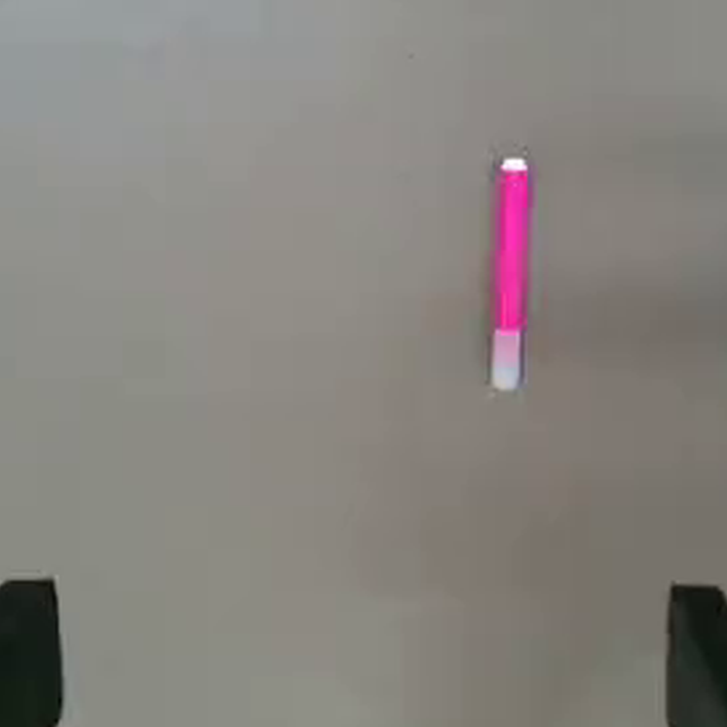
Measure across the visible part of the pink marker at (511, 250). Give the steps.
Actual size ~ 13.4 cm
Endpoints: (506, 390), (515, 158)
Apparent size = sqrt((515 - 506)**2 + (390 - 158)**2) = 232 px
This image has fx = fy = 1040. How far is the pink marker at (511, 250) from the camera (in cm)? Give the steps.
Depth = focal length * actual size / apparent size = 1040 * 13.4 / 232 = 60.1 cm
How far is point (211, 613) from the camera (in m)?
0.64
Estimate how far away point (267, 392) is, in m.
0.61
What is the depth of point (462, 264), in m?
0.59
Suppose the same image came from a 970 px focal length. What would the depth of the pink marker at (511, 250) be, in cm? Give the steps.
Depth = focal length * actual size / apparent size = 970 * 13.4 / 232 = 56.0 cm
